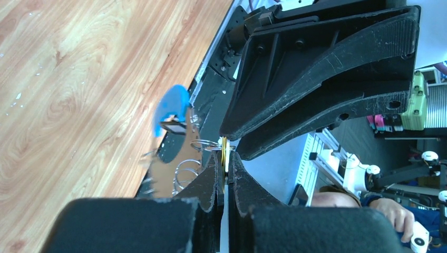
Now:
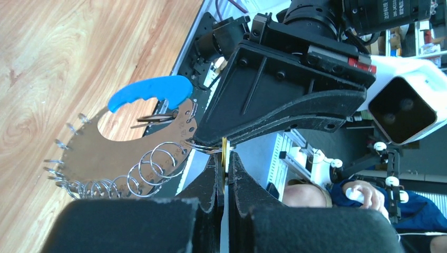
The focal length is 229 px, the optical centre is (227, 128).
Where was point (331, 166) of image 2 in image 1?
[366, 173]
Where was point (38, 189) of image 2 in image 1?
[73, 163]
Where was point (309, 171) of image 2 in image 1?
[342, 176]
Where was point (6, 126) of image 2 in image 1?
[50, 102]
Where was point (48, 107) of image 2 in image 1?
[86, 87]
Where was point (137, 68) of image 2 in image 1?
[169, 57]
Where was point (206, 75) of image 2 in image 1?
[236, 67]
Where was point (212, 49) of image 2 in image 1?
[242, 41]
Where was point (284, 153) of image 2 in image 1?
[314, 154]
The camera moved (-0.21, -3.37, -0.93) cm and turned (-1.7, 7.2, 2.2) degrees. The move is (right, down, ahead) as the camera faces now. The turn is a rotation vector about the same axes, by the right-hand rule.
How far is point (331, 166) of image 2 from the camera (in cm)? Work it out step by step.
In image 1: (366, 173)
Lens distortion: small
Without the rotation = (366, 173) rotated by (1.7, -7.2, -2.2) degrees = (330, 159)
Disparity in y = 159 − 166 = -7 px, too small to triangulate
Depth by eye ≈ 99.2 cm
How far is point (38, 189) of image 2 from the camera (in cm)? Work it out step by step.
In image 1: (73, 163)
Lens distortion: small
Without the rotation = (73, 163) rotated by (1.7, -7.2, -2.2) degrees = (30, 166)
Disparity in y = 166 − 189 = -23 px
Pixels from centre = 166 − 128 = 38 px
Depth = (focal length × move down − pixels from centre × move ahead) ÷ disparity = (229 × (-3.37) − 38 × (-0.93)) ÷ (-23) = (-771.73 − (-35.34)) ÷ (-23) = -736.39 ÷ (-23) = 32.0 cm
